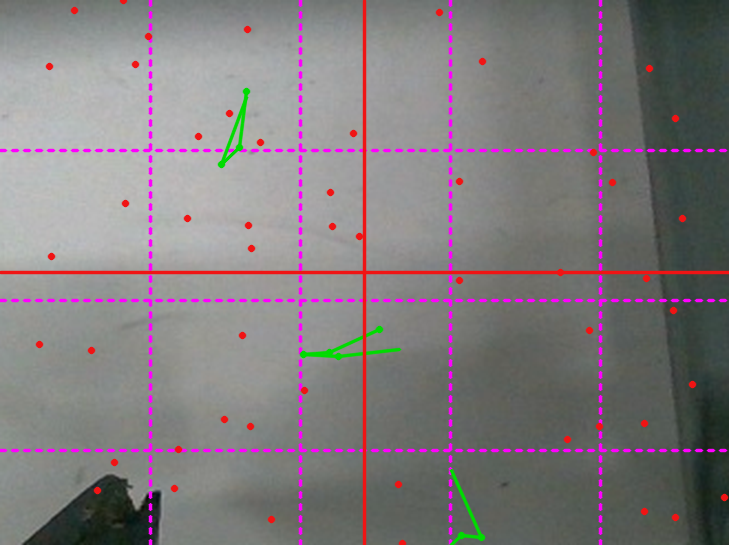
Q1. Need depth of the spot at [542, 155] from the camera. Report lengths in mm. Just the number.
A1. 127

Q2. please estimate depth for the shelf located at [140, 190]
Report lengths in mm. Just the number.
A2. 129

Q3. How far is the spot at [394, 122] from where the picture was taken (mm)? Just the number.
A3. 130

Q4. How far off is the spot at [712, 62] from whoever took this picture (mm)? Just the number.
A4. 122

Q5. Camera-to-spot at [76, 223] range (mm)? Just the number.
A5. 128

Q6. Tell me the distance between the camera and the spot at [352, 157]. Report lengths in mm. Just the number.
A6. 128

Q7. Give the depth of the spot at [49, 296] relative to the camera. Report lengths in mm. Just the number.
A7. 126

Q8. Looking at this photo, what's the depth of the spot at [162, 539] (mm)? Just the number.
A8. 115

